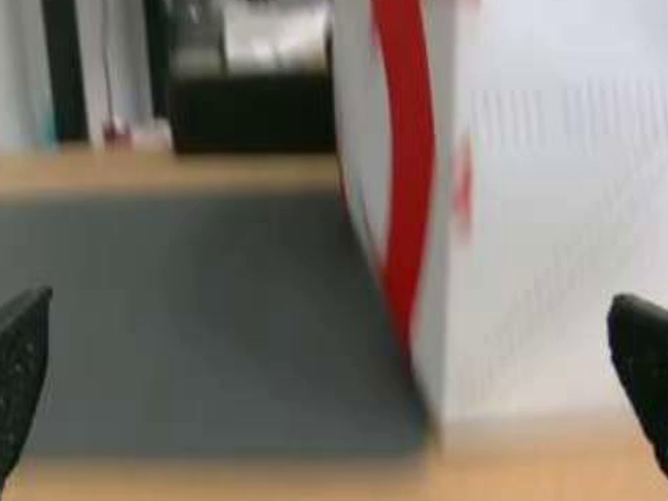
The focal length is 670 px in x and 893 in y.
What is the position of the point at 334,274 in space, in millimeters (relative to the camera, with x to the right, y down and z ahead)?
(-1, 13, 444)

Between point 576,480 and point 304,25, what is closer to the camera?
point 576,480

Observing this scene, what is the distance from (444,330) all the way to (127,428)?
143 mm

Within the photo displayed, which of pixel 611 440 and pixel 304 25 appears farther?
pixel 304 25

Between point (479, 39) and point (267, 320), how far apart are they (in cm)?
18.9

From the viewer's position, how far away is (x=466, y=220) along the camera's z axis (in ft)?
0.845

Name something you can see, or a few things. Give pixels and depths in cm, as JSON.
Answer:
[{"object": "takeout bag", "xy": [436, 56], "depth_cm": 26.0}]

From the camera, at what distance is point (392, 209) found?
1.059 feet

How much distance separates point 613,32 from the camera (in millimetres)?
259

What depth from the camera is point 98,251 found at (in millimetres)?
498

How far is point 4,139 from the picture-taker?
1.015 meters

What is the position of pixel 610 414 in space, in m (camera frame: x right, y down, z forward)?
(0.115, 0.052, 0.291)

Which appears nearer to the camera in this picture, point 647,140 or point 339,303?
point 647,140

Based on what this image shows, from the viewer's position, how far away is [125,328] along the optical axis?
0.382m

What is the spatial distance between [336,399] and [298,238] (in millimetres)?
212

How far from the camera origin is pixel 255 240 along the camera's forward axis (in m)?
0.511

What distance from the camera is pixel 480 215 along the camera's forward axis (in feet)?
0.846

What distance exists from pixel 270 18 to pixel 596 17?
59.3cm
